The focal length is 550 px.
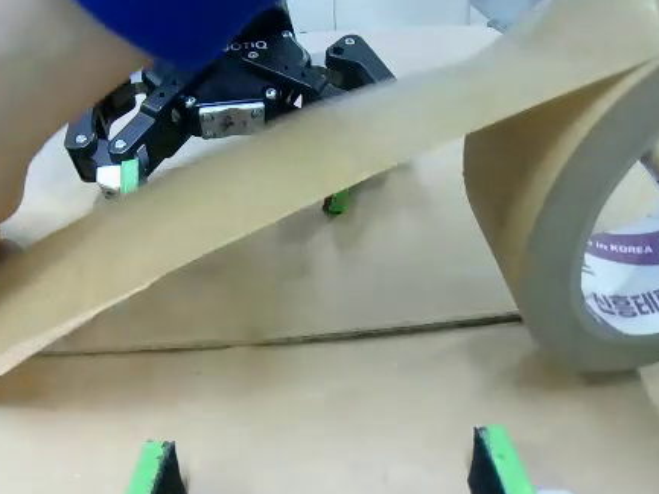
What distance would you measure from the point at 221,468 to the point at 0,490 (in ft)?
0.236

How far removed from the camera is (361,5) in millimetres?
3486

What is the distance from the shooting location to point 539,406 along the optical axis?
0.148 meters

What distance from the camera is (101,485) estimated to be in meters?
0.134

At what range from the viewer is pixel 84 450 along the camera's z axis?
142mm

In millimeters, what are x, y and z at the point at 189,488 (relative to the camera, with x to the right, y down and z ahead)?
(-37, 64, 134)

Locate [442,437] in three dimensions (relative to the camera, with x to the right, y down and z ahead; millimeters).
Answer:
(32, 52, 145)

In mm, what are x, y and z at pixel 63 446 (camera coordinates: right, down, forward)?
(-80, 59, 144)

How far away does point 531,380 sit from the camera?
0.510 ft

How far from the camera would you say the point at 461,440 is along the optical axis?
0.142m

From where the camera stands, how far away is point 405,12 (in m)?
3.342

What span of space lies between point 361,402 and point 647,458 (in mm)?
92

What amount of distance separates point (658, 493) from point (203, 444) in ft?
0.430

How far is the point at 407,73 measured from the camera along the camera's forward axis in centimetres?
60.5

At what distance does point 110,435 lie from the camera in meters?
0.147
